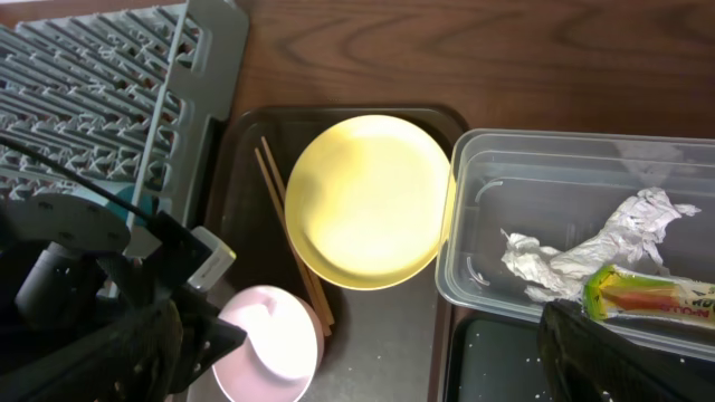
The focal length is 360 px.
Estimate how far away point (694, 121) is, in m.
0.319
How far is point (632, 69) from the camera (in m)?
0.343
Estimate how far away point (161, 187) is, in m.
0.408
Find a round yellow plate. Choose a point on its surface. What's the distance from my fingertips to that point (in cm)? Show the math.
Where the fingertips would meet: pixel (353, 332), depth ~ 9.5 cm
Round yellow plate: pixel (365, 193), depth ~ 40.0 cm
Forward = object depth - fingertip depth = 40.0 - 9.5 = 30.5 cm
Right of the fingertips ~ 1.3 cm
Down from the fingertips ~ -4.1 cm
Straight-line distance = sqrt(forward**2 + right**2 + down**2) = sqrt(30.5**2 + 1.3**2 + (-4.1)**2) = 30.8 cm
